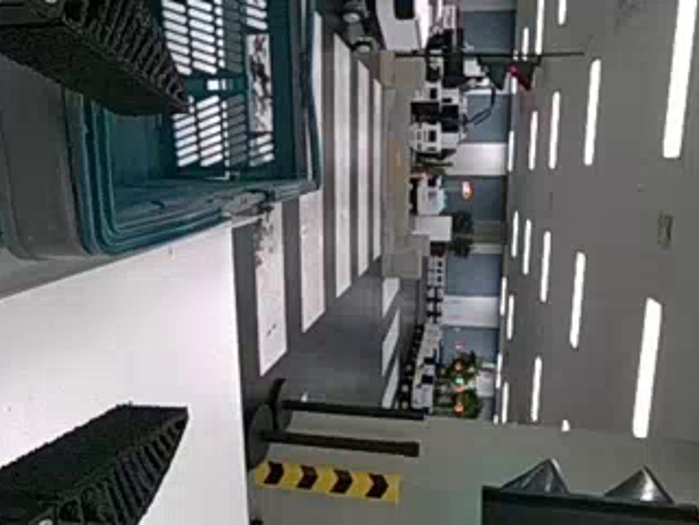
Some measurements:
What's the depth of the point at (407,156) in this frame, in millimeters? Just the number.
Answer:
7558
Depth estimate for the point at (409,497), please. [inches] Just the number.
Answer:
95.2
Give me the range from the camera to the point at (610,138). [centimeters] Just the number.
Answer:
508.4
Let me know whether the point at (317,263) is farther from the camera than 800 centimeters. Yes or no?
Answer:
no
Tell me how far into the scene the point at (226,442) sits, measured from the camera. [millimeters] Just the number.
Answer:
644
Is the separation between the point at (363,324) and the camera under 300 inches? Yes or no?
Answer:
yes
